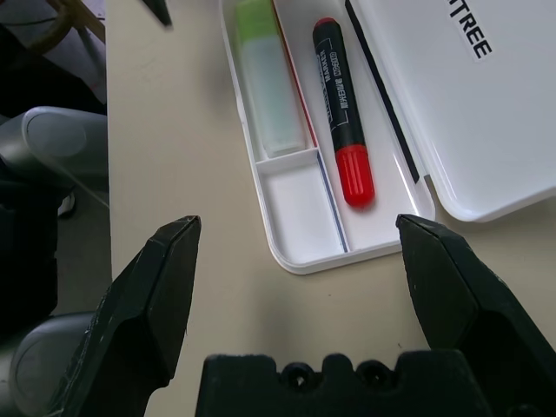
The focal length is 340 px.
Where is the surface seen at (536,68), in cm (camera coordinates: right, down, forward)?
(10.5, -5.6, 13.5)

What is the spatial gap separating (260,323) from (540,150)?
145 mm

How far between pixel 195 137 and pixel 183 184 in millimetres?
32

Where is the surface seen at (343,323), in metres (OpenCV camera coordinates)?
(0.035, 0.058, 0.171)

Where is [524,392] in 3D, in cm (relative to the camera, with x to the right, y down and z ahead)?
(5.1, 3.7, 6.8)

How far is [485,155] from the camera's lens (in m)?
0.153

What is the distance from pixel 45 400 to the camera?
0.288 metres

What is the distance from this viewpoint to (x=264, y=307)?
6.98 inches

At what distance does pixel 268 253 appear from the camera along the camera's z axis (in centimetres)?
18.7

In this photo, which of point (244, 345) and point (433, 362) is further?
point (244, 345)

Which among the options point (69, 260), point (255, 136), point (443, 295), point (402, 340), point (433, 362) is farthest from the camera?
point (69, 260)

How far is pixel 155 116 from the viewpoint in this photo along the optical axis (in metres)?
0.224

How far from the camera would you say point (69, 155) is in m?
0.372

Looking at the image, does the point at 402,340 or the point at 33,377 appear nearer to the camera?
the point at 402,340

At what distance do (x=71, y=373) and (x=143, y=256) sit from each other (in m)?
0.032

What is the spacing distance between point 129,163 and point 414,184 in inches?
6.71

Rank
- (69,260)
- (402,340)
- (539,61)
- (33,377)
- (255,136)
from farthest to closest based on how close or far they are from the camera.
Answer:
(69,260), (33,377), (255,136), (402,340), (539,61)

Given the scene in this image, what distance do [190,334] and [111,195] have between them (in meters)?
0.097

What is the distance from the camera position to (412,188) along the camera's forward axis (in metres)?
0.184

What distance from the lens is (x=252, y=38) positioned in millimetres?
219

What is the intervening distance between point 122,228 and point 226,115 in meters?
0.094

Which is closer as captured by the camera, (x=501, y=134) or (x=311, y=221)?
(x=501, y=134)

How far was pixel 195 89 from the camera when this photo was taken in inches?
8.93
